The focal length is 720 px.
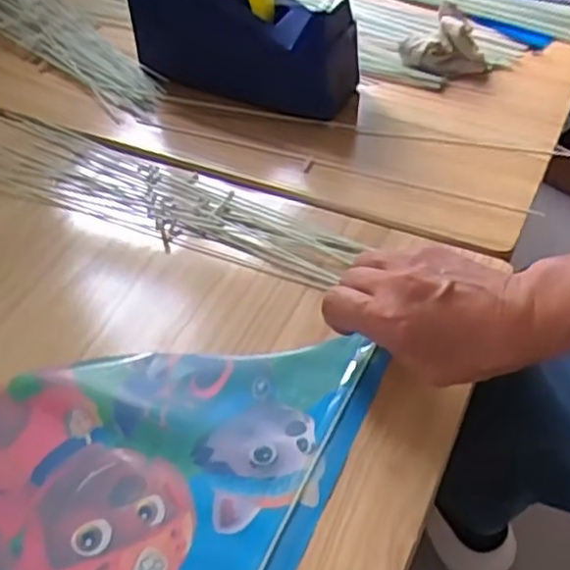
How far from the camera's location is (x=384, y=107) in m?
0.640

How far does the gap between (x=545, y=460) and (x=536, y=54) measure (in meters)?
0.387

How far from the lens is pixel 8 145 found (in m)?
0.637

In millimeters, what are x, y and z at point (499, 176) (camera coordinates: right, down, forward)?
(171, -86, 569)

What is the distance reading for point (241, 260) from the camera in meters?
0.533

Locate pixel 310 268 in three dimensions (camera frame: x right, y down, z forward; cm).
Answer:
(1.9, -1.2, 52.4)

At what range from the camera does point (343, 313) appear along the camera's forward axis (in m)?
0.424

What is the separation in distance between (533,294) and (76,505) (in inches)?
11.20

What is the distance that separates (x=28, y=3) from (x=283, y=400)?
54.8 cm

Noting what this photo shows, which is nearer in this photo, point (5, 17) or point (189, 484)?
point (189, 484)

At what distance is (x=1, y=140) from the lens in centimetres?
64.0

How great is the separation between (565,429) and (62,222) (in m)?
0.411

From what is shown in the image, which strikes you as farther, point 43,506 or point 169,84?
point 169,84

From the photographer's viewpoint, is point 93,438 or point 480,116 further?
point 480,116

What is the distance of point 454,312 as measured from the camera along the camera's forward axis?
40.0 centimetres

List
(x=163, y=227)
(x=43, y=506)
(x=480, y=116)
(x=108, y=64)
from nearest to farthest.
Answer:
(x=43, y=506) < (x=163, y=227) < (x=480, y=116) < (x=108, y=64)

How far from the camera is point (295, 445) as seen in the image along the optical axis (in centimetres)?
43.1

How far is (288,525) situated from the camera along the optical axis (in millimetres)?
403

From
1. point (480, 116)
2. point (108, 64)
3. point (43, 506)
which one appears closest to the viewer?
point (43, 506)

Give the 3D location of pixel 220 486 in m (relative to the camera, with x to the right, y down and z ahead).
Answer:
(-0.038, 0.117, 0.418)

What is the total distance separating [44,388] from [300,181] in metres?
0.255

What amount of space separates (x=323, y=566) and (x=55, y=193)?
0.371 meters

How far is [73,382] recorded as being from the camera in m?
0.470
